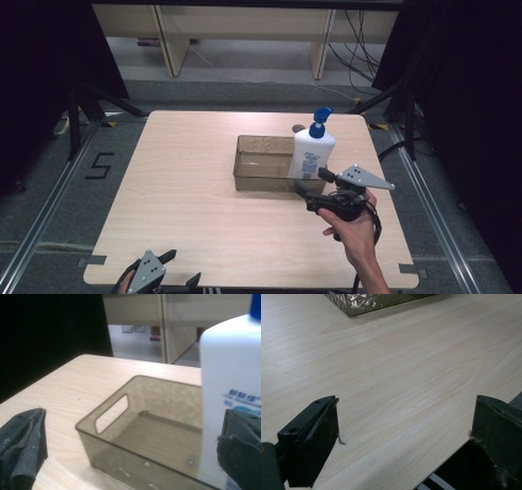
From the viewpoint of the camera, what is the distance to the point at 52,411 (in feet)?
1.623

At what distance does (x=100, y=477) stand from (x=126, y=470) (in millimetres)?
62

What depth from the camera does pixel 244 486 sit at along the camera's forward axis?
85 millimetres

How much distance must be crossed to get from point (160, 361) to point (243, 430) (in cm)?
204.0

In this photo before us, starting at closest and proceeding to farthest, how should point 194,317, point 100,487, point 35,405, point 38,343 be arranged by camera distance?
point 100,487
point 35,405
point 38,343
point 194,317

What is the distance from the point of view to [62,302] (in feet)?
4.815

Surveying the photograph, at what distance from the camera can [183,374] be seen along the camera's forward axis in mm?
543

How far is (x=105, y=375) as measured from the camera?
597 millimetres

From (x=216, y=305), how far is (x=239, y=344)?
1566mm

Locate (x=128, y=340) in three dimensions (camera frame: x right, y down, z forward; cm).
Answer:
(-2.3, -56.2, 262.9)

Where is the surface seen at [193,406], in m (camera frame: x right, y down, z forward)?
(0.095, 0.023, 0.370)

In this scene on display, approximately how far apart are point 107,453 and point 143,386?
0.518ft

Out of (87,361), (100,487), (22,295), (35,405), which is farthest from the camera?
(22,295)

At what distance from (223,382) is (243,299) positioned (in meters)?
1.515

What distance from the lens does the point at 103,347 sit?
1.562 m

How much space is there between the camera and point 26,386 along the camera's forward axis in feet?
4.628

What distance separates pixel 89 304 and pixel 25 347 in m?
0.462

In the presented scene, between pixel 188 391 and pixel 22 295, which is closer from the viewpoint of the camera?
pixel 188 391

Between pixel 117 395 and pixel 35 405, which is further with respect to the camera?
pixel 35 405

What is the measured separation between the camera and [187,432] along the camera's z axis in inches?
14.89

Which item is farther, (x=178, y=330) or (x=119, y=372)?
(x=178, y=330)

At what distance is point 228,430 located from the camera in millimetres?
97

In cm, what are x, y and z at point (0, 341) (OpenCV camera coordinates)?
(-69.8, -27.3, 122.8)
